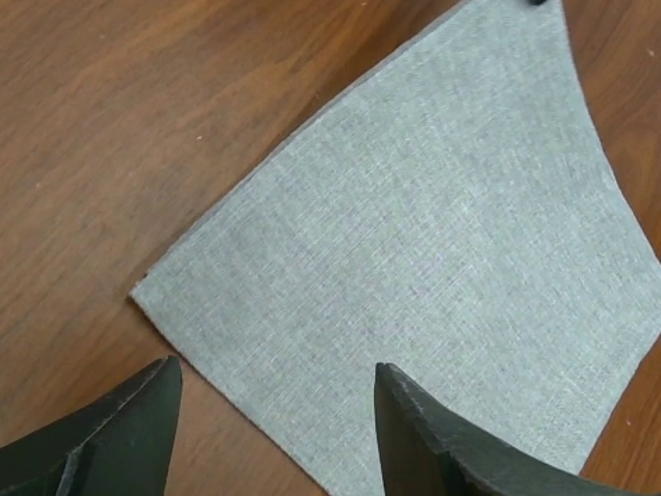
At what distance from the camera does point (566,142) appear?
33.1 centimeters.
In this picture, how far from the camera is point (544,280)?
32.5 centimeters.
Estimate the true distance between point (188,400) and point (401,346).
11.0 centimeters.
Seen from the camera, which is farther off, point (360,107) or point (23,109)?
Point (360,107).
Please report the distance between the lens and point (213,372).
23.4 centimeters.
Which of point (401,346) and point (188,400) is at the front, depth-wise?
Point (188,400).
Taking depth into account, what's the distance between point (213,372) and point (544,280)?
20.2 centimeters.
